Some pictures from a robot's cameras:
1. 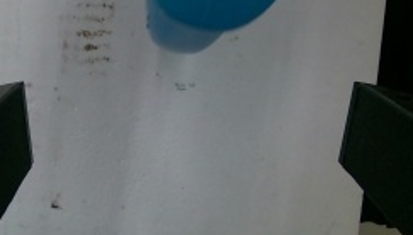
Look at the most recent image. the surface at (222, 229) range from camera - 320 millimetres
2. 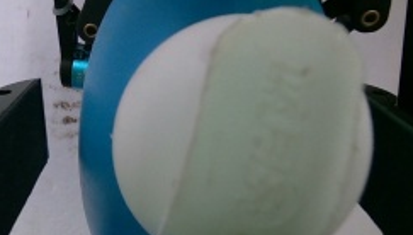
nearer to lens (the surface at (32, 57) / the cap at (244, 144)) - The cap at (244, 144)
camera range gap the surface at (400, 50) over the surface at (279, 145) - 235 millimetres
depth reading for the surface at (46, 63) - 255 millimetres
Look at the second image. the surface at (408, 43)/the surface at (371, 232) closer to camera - The surface at (371, 232)
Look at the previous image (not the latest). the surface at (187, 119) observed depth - 307 millimetres
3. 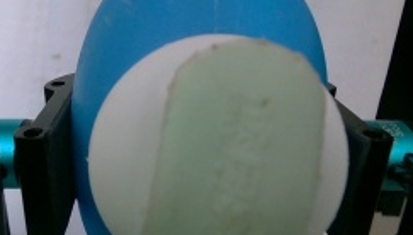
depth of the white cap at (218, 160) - 62 millimetres
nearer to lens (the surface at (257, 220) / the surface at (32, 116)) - The surface at (257, 220)
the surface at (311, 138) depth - 64 millimetres
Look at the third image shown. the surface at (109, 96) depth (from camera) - 66 millimetres
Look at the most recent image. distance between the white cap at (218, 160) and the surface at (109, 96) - 23 millimetres
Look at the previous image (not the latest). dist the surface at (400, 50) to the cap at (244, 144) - 276 millimetres
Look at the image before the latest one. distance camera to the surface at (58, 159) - 261 millimetres
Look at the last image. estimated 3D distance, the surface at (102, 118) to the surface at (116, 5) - 30 millimetres
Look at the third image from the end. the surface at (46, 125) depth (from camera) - 291 millimetres
